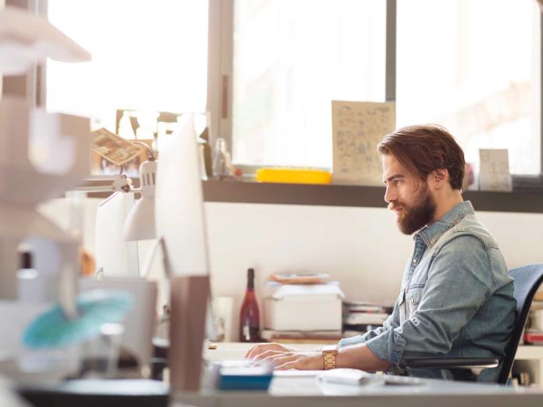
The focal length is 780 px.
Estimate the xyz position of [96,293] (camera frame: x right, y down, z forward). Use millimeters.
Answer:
(-203, 104, 901)

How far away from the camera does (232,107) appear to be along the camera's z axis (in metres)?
3.59

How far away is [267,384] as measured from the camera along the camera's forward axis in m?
0.96

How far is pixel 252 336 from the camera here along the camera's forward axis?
3180 mm

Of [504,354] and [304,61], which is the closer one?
[504,354]

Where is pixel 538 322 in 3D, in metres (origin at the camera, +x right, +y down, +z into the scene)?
(1.12, 0.50, 3.25)

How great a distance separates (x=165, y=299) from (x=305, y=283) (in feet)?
7.33

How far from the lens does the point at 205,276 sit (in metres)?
0.98

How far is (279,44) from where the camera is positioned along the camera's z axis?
3717 millimetres

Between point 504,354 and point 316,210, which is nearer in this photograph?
point 504,354

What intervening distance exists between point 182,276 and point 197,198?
0.11 meters

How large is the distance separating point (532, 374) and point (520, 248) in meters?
0.63

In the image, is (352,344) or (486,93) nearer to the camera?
(352,344)

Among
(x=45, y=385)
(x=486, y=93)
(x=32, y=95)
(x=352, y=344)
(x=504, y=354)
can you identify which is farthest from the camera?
(x=486, y=93)

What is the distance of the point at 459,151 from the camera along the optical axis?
2.32 m

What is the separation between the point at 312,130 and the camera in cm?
367

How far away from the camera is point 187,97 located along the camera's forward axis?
357 cm

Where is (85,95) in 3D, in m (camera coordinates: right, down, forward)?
(-0.83, -0.48, 3.45)

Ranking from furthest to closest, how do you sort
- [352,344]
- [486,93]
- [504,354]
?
[486,93] > [352,344] > [504,354]

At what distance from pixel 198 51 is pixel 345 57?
2.33 feet

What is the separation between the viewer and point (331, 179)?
354 cm

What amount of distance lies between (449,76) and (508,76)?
1.00ft

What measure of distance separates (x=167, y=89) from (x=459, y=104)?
58.5 inches
